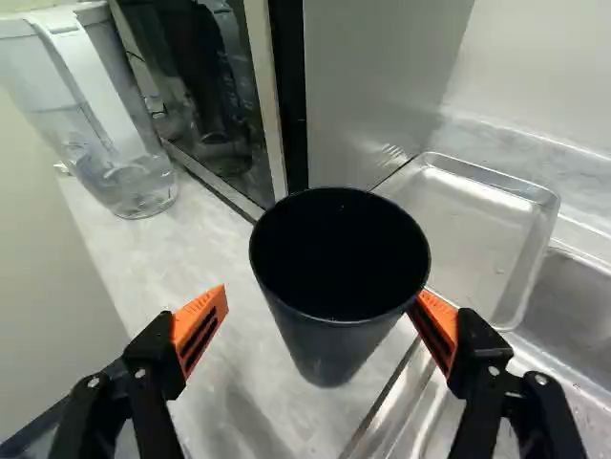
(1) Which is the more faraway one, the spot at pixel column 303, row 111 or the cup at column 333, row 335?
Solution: The spot at pixel column 303, row 111 lies farther out.
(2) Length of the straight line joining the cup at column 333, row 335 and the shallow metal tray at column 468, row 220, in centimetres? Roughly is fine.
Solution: I'd say 37 cm.
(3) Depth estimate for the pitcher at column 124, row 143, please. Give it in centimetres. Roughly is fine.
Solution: The depth is 24 cm.
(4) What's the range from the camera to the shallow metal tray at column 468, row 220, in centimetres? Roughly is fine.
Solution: Somewhere near 37 cm.
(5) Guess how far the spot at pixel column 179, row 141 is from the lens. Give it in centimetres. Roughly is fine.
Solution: Depth: 40 cm.
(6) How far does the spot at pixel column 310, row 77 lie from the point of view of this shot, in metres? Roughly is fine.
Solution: Somewhere near 0.17 m.
